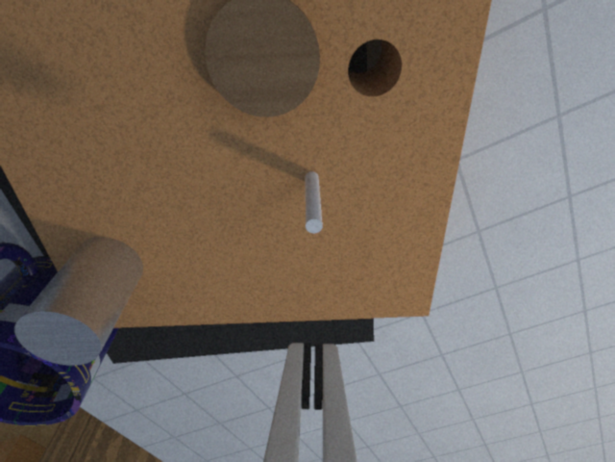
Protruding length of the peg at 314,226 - 4.1 cm
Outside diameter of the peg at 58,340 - 3.4 cm
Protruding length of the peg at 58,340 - 5.2 cm
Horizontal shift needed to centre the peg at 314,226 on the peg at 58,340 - 11.9 cm
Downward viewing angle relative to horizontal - 56°
